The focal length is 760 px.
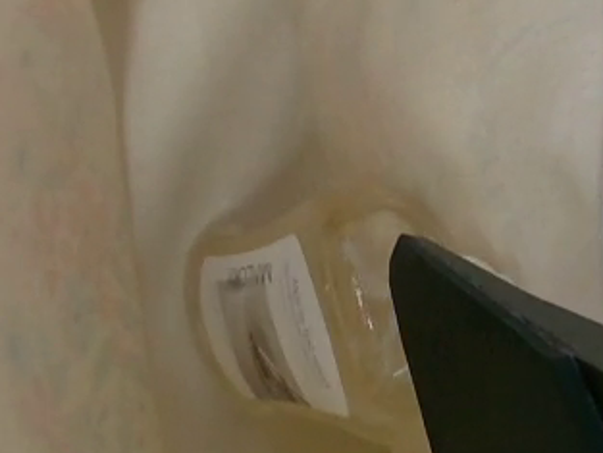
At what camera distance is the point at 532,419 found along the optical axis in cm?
9.9

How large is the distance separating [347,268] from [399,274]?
11.6 centimetres

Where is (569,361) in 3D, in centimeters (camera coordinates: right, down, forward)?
(2.9, 1.5, 9.1)

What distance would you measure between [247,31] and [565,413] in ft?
1.08

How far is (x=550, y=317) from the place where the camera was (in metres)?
0.11

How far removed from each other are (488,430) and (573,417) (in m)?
0.03

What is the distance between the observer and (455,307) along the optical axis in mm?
123

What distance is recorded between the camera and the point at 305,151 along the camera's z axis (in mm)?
385

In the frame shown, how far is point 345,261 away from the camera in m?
0.27

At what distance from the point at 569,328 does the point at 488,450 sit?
22 mm

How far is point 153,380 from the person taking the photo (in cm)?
37.8

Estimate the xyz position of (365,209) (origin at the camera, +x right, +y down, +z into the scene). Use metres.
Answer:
(0.022, -0.007, 0.284)

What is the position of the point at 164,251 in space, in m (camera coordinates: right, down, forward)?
(-0.070, 0.013, 0.385)

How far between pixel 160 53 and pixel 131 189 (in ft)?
0.24

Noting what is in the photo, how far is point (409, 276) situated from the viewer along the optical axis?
0.15 m

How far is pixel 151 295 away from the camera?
382 mm

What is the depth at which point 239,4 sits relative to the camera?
392mm

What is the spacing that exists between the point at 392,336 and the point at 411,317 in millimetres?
110
